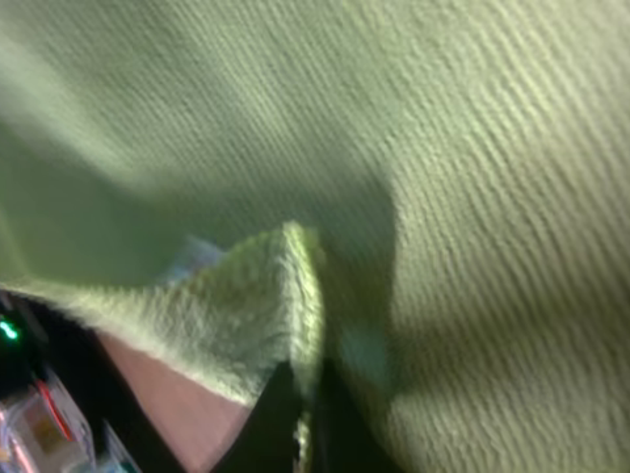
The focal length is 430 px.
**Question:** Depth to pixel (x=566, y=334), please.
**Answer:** 7.5 centimeters

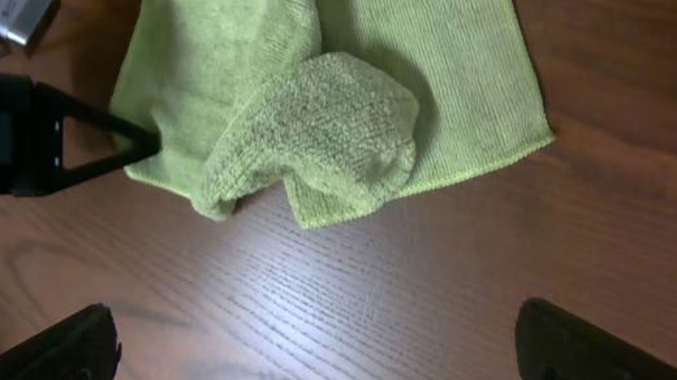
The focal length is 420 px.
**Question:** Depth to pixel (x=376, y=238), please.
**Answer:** 25.2 centimeters

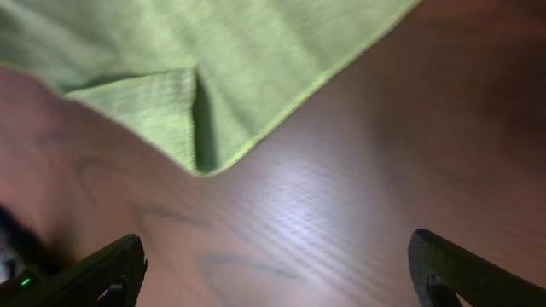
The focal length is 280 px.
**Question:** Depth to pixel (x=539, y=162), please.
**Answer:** 12.7 centimeters

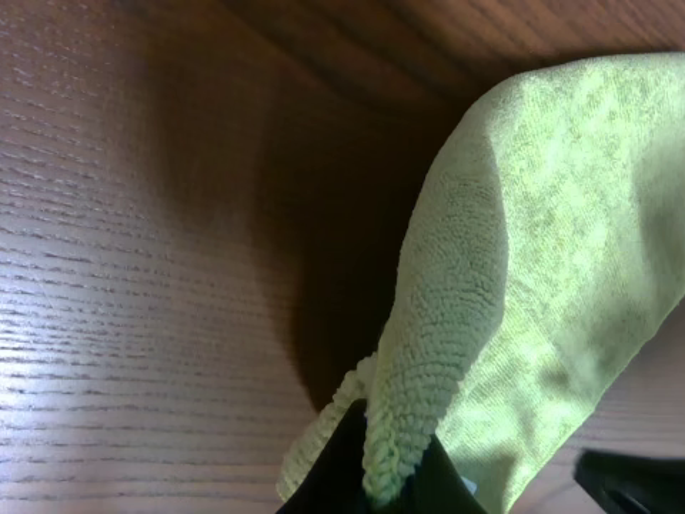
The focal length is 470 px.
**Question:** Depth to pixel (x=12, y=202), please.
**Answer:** 14.8 centimeters

